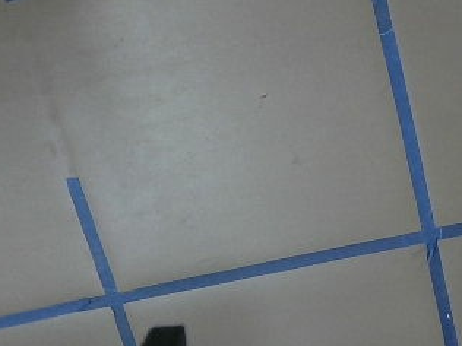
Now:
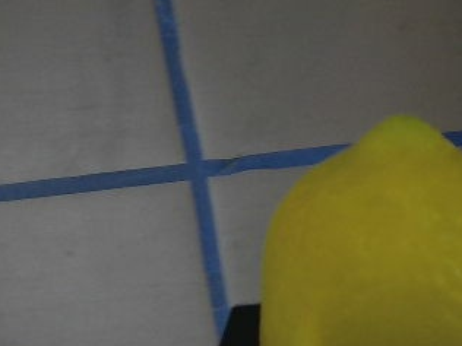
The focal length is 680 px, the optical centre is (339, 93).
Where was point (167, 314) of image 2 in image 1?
[342, 43]
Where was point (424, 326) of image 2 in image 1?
out of view
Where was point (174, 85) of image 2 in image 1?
out of view
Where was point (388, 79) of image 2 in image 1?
out of view
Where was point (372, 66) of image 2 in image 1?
out of view
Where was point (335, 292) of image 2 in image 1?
out of view
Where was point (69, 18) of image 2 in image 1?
out of view
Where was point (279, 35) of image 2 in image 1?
out of view
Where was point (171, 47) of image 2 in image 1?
out of view
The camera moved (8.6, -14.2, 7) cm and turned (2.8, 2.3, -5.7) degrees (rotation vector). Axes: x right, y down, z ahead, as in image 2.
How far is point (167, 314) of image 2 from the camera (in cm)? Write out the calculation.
In image 1: (342, 43)
Lens distortion: small
With the camera's turn undone = (342, 43) rotated by (-2.8, -2.3, 5.7) degrees = (318, 75)
Disparity in y = 75 − 314 = -239 px
Pixels from centre = 75 − 93 = -18 px
Depth = (focal length × move down − pixels from centre × move ahead) ÷ disparity = (680 × (-14.2) − (-18) × 7) ÷ (-239) = (-9656 − (-126)) ÷ (-239) = -9530 ÷ (-239) = 39.9 cm
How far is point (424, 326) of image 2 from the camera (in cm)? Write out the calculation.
In image 1: out of view, so can't triangulate
Estimated depth ≈ 11.7 cm
